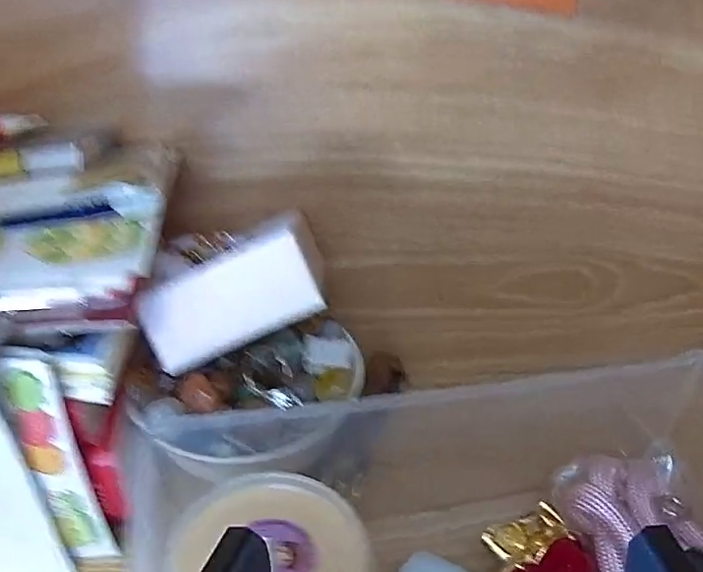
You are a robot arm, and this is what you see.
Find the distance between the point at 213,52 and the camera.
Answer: 9.8 inches
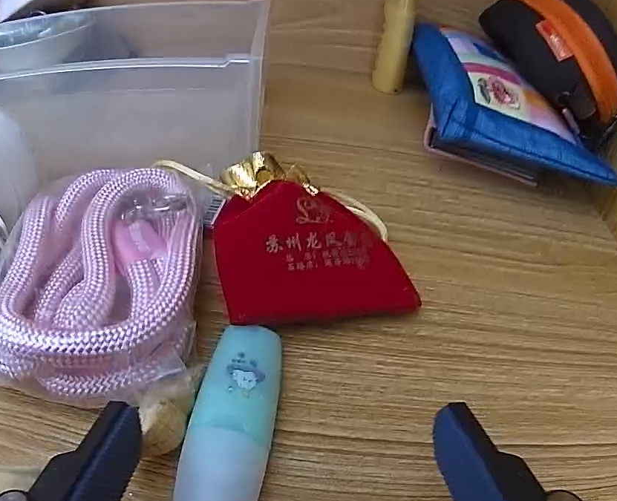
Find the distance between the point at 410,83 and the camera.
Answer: 15.5 inches
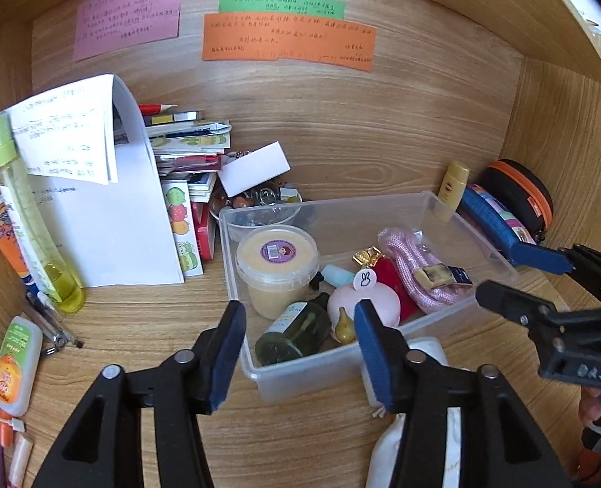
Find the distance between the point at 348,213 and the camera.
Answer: 10.9 inches
